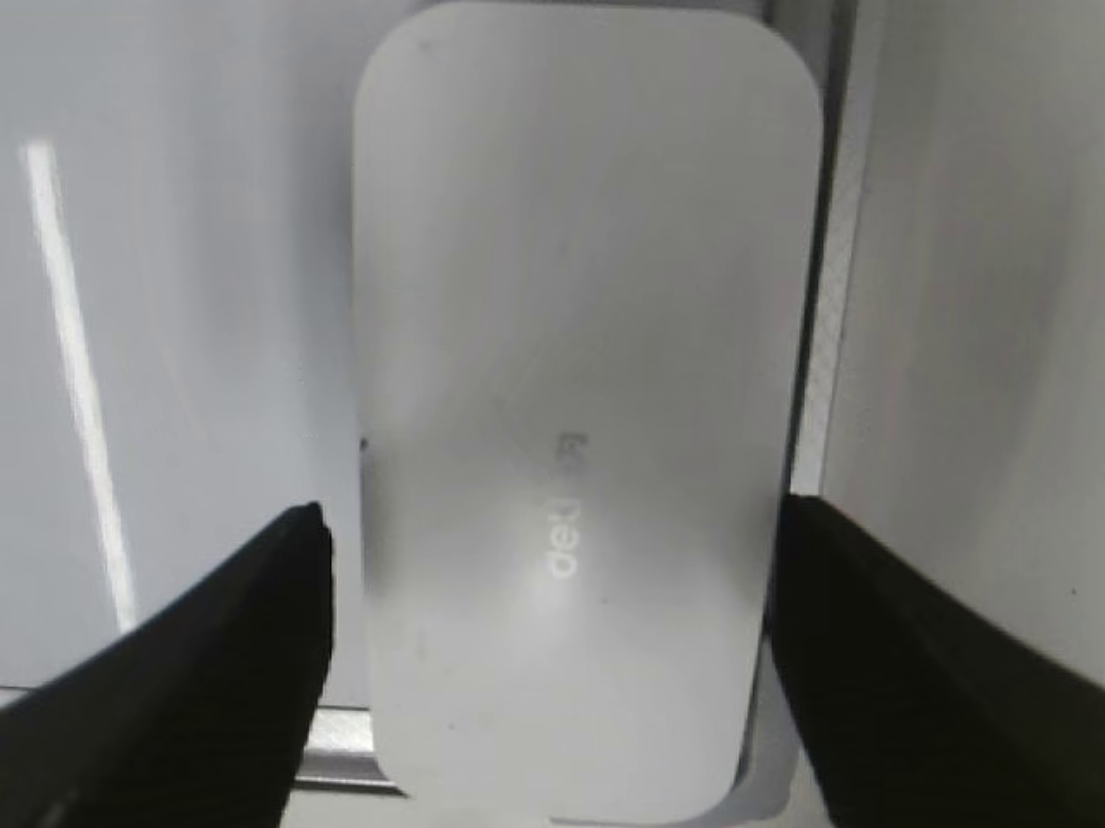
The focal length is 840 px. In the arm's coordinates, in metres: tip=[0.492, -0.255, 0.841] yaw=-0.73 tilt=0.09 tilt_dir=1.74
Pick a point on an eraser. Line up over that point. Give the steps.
Eraser: pixel (580, 414)
Spot straight below the gripper: (551, 525)
Error right in the picture: about 0.004 m
Error up in the picture: about 0.018 m
Picture right, in the arm's axes = (cos(yaw), sin(yaw)) = (cos(-0.73), sin(-0.73)) = (0.745, -0.667)
Picture up, in the arm's axes = (-sin(yaw), cos(yaw)) = (0.667, 0.745)
Move = error right * picture right + error up * picture up = 0.004 * (0.745, -0.667) + 0.018 * (0.667, 0.745) = (0.015, 0.011) m
Target = tip + move = (0.492, -0.255) + (0.015, 0.011) = (0.507, -0.244) m
Distance to move = sqrt(0.015^2 + 0.011^2) = 0.019 m
Lined up before the move (within 0.02 m)? 0.019 < 0.02, so yes
